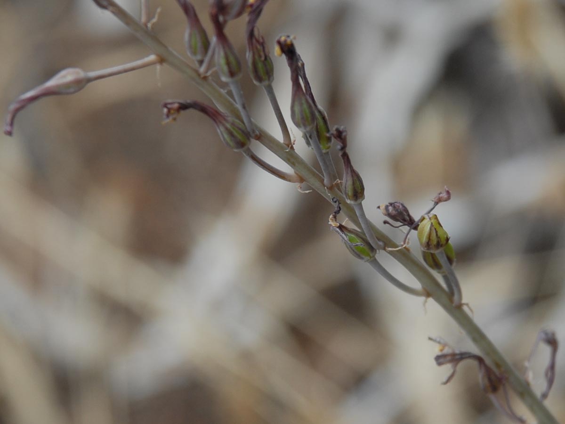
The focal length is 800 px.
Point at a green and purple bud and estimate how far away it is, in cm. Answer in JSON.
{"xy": [297, 91], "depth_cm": 11.6}
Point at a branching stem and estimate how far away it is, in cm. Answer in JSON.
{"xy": [124, 68], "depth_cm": 11.3}
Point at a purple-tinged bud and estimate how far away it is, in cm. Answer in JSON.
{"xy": [218, 118], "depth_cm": 11.5}
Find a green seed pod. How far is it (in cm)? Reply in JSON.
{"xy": [259, 59], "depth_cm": 11.6}
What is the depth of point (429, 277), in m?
0.13
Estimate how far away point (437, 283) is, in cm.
13.0
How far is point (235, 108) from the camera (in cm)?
11.7
